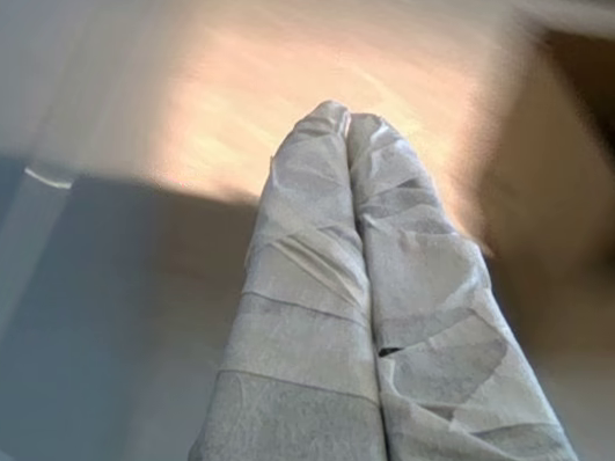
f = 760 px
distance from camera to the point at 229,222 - 4.8 ft.
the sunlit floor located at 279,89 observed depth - 6.1 ft.
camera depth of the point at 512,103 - 4.6 ft.
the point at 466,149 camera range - 5.9 ft.
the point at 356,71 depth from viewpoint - 6.4 ft.
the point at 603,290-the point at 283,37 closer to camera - The point at 603,290.
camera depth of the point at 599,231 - 3.9 ft.
